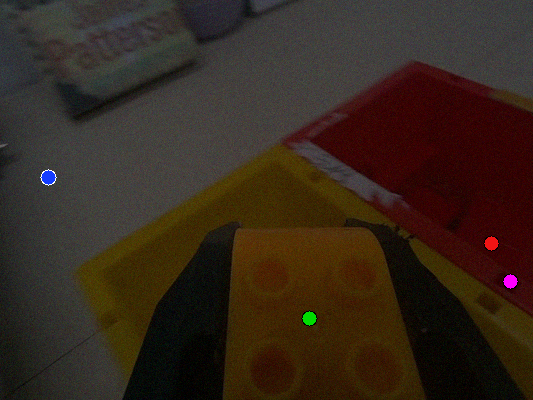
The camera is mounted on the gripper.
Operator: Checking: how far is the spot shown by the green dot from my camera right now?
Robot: About 6.4 cm.
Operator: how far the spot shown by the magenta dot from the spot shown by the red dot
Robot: That's roughly 8.4 cm.
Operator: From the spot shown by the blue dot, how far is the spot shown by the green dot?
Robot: Roughly 33.9 cm in a straight line.
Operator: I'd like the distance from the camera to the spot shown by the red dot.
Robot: The depth is 18.6 cm.
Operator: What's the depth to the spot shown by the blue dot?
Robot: 31.8 cm, roughly.
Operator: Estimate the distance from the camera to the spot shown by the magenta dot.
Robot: The depth is 11.3 cm.
